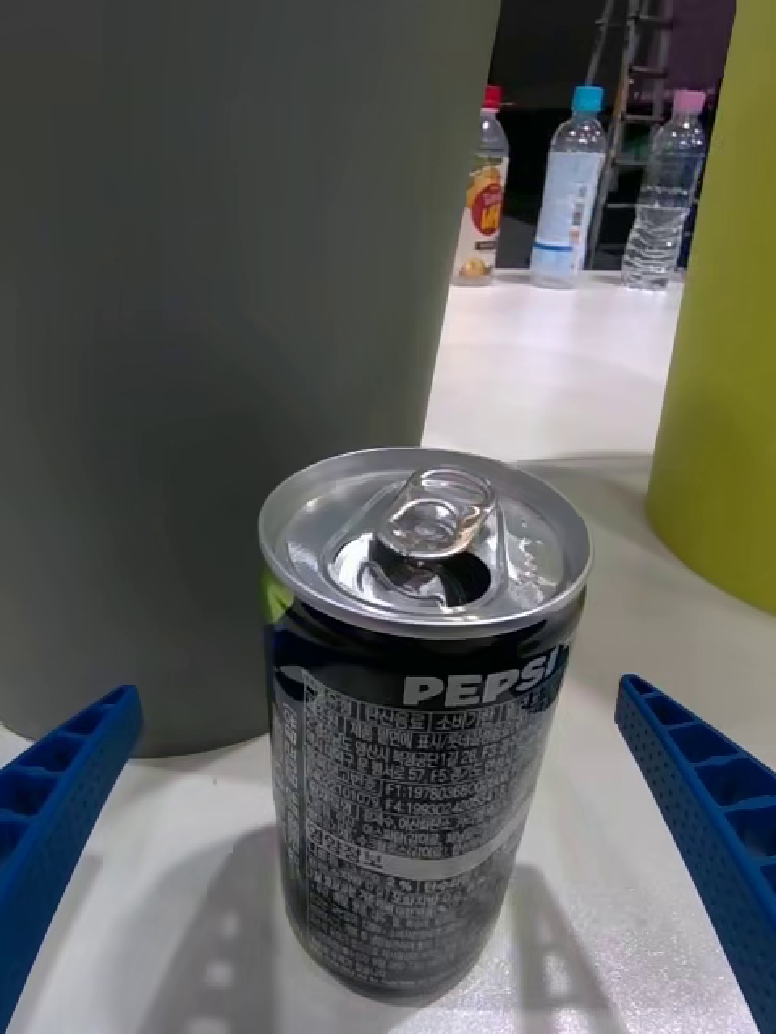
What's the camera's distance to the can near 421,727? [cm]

Around 8.8 cm.

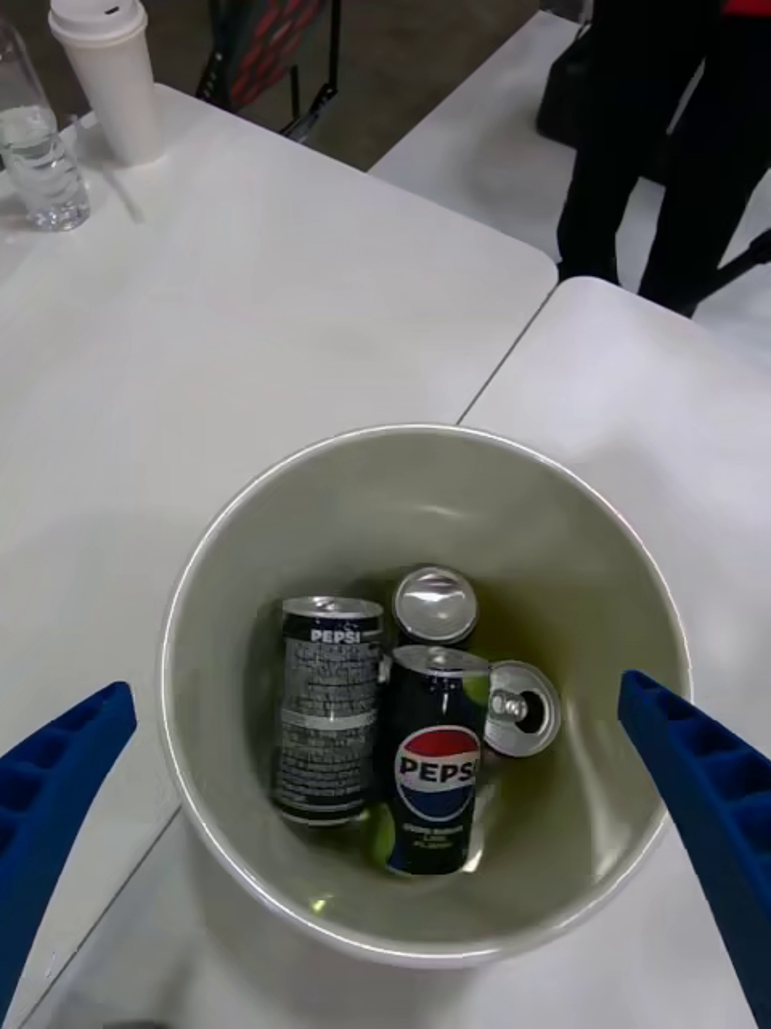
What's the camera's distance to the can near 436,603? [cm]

Around 36.1 cm.

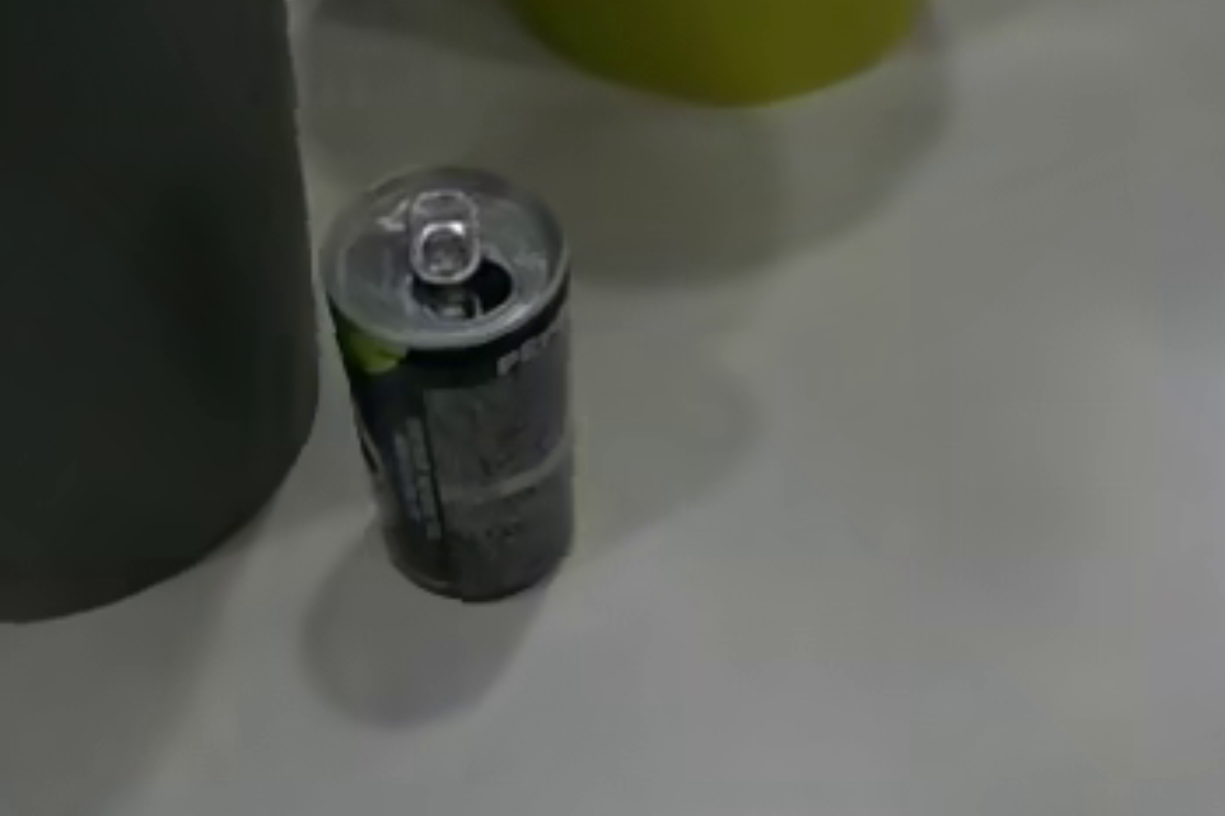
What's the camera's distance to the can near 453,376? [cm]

Around 28.4 cm.

